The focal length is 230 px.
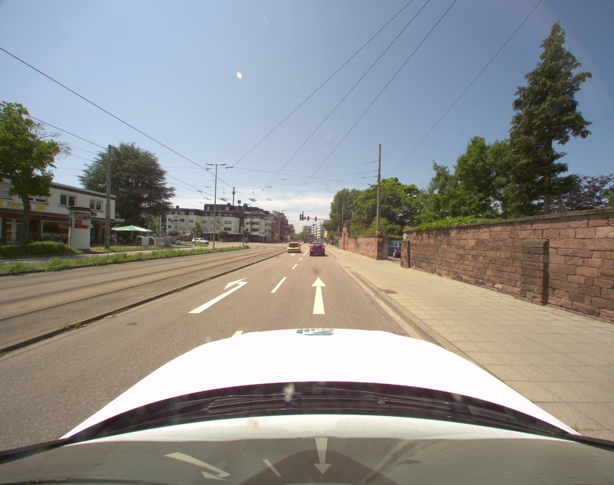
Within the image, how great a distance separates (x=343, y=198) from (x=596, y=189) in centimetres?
4217

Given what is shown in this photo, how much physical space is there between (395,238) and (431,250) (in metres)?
15.6

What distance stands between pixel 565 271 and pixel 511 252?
1.35 m

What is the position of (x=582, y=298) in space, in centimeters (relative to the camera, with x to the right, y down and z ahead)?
(518, 105, 423)

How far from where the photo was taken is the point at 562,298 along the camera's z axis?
15.1 feet

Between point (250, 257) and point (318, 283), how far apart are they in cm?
1282

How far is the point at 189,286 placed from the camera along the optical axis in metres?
7.99

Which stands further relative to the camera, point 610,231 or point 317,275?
point 317,275

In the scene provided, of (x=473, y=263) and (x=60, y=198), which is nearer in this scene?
(x=473, y=263)

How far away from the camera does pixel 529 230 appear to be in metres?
5.36

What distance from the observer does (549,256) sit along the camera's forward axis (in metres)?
4.89

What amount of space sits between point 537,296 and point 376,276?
15.2 feet

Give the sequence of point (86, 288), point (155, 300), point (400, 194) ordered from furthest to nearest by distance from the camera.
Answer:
1. point (400, 194)
2. point (86, 288)
3. point (155, 300)

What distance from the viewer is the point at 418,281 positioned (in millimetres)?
8007

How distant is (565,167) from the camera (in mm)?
10042

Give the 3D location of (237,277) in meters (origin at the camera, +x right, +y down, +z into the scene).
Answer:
(-2.95, 1.49, 10.01)

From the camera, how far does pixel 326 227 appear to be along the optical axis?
56011mm

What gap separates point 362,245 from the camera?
23341 millimetres

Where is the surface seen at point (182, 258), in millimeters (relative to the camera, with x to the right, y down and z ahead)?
(-9575, 1219, 18077)

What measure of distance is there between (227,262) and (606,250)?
16093 mm

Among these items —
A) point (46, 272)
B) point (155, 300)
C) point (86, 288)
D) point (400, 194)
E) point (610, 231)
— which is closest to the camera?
point (610, 231)

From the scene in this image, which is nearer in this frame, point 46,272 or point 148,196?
point 46,272

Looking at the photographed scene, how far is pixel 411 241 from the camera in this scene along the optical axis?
12.1 metres
